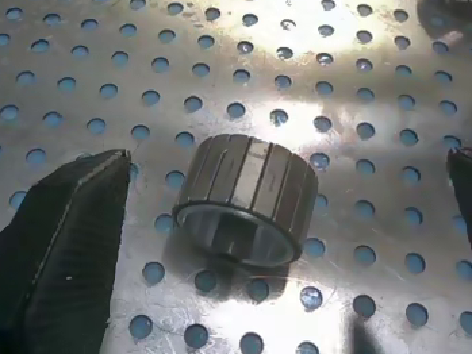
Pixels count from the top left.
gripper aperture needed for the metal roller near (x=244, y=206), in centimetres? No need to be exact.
3 cm.
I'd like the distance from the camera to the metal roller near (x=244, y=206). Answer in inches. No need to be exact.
5 in.
